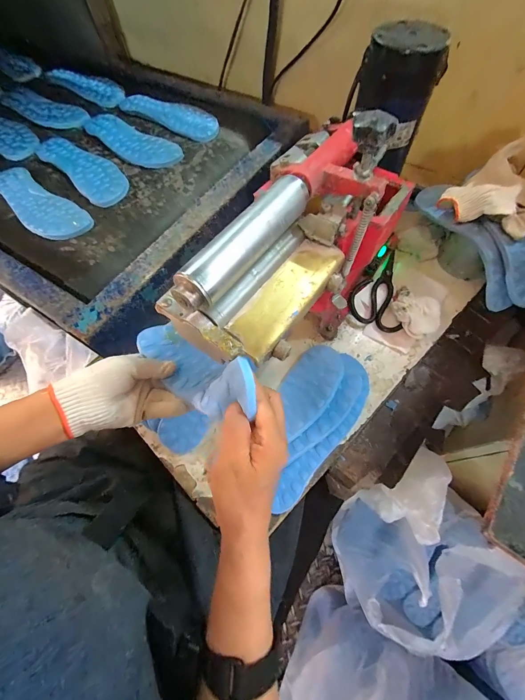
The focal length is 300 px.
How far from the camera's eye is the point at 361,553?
1.994 ft

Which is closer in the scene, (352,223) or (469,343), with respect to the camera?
(352,223)

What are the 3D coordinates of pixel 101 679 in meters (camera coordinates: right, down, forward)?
(-0.097, 0.198, 0.180)

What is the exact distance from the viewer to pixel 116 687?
7.19 inches

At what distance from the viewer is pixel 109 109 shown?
0.659 metres

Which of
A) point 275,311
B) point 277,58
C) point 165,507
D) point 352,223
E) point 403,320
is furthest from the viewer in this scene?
point 277,58

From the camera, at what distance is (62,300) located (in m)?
0.420

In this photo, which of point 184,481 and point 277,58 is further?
point 277,58

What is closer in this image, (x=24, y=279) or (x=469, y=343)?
(x=24, y=279)

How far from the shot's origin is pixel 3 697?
15.2cm

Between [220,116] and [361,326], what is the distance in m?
0.551

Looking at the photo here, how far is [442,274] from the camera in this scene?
55.1 centimetres

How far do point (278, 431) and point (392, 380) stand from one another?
0.293m

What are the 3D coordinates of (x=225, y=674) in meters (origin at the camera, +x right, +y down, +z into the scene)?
(-0.028, 0.245, 0.225)

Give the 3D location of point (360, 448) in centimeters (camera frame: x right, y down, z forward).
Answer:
(14.4, 14.5, 44.1)

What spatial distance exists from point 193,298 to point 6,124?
0.744m

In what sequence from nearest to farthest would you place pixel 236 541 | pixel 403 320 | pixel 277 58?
1. pixel 236 541
2. pixel 403 320
3. pixel 277 58

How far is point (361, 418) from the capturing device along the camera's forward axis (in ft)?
1.453

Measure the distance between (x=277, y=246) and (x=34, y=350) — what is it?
84.3cm

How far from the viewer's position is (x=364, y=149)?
268 millimetres

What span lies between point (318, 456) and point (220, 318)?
248 millimetres

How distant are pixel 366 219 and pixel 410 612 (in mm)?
755

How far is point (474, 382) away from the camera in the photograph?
488 millimetres
